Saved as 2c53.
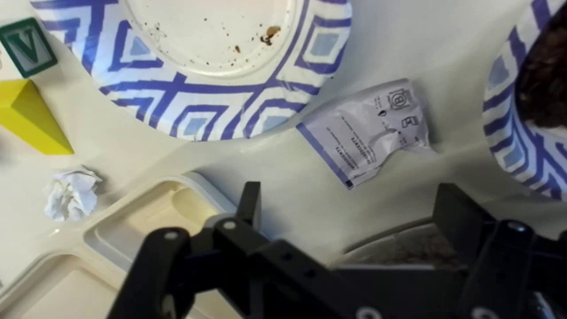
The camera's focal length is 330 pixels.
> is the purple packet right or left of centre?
Right.
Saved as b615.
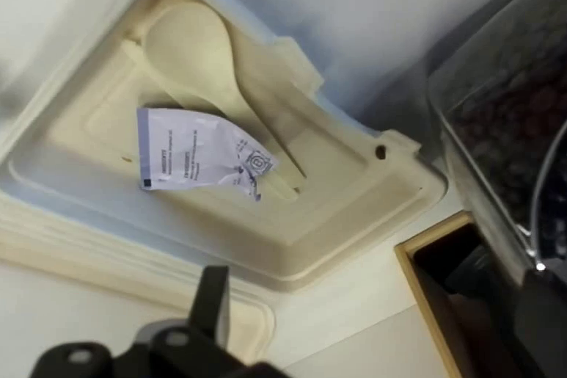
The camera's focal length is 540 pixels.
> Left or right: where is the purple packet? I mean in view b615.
Left.
